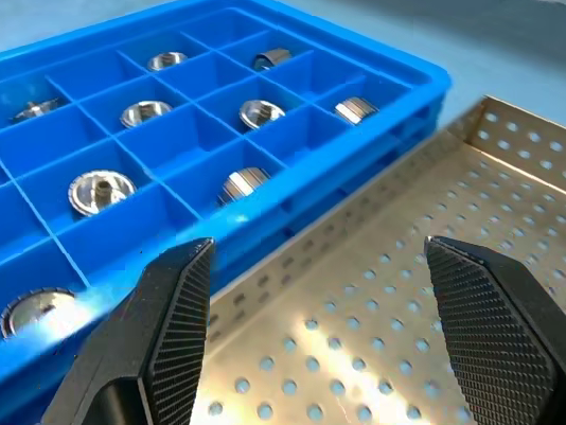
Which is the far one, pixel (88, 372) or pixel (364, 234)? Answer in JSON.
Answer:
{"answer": "pixel (364, 234)"}
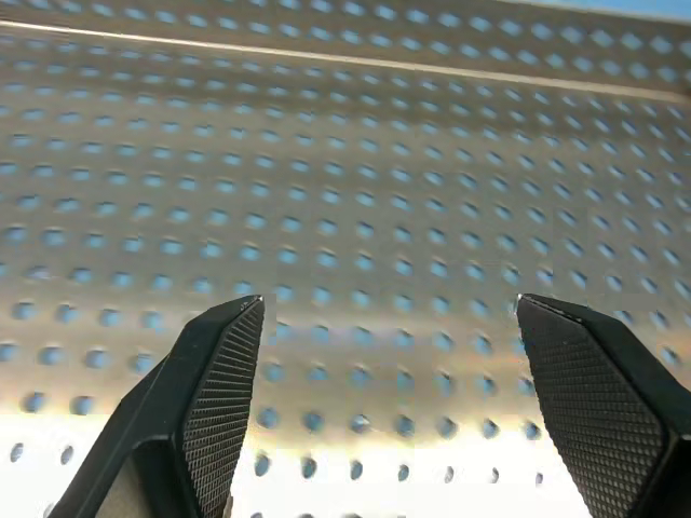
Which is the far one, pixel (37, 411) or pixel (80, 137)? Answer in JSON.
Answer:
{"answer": "pixel (80, 137)"}
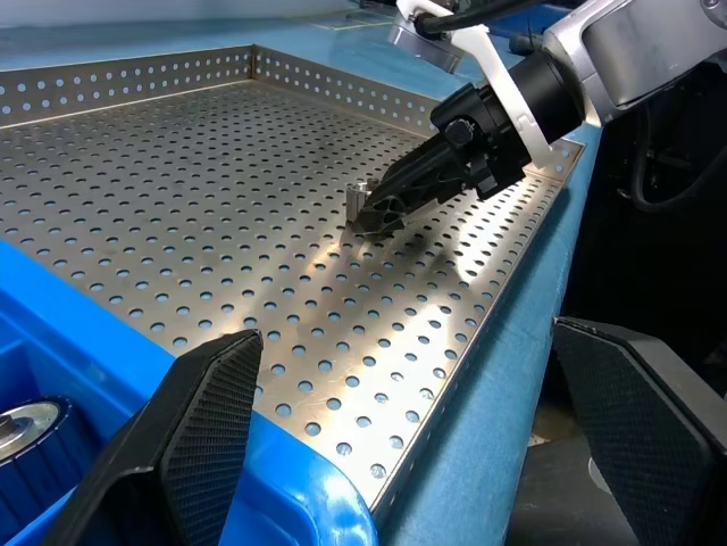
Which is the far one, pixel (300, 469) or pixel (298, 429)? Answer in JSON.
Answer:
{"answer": "pixel (298, 429)"}
